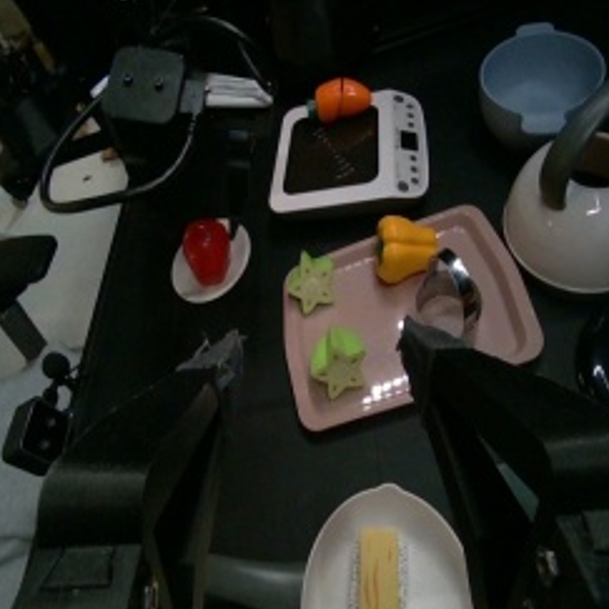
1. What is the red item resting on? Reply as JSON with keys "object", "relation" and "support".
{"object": "red item", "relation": "on", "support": "small white plate"}
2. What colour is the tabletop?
Black
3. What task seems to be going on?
Robot handling toy food and kitchenware
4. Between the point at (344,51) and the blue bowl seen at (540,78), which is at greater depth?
the point at (344,51)
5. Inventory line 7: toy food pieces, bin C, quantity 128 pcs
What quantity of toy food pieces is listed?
128 pcs
